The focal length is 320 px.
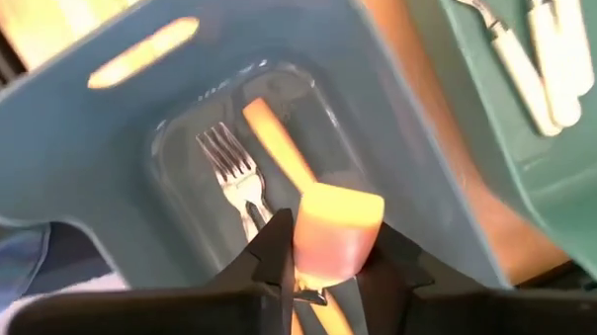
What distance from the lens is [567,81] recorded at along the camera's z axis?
0.745 ft

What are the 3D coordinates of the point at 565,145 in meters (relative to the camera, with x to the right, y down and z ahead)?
(0.202, -0.016, 0.241)

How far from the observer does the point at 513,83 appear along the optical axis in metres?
0.236

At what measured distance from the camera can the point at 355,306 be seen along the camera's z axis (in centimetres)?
25.8

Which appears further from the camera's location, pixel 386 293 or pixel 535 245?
pixel 535 245

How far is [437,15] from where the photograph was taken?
0.219 m

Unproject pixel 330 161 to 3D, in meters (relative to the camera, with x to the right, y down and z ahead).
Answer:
(0.024, -0.005, 0.247)

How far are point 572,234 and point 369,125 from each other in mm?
152

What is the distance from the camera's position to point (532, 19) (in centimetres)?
22.6

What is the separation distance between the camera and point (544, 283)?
0.835 ft

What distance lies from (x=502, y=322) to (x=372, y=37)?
14.2 centimetres

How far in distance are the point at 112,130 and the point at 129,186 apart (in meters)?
0.038

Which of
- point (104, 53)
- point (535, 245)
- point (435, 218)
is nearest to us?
point (104, 53)

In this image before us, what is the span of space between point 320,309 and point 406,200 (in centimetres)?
11.1

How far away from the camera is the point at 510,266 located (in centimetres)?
26.0

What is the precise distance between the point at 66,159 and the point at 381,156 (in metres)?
0.195

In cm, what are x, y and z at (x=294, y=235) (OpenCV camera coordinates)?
(-0.1, 1.8, 8.3)

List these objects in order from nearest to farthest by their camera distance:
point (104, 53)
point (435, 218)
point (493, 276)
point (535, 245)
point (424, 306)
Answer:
point (424, 306) < point (104, 53) < point (493, 276) < point (435, 218) < point (535, 245)

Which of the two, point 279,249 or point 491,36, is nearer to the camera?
point 279,249

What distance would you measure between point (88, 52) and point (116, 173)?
8.3 centimetres

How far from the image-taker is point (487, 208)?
25.2cm

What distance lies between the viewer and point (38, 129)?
142 millimetres
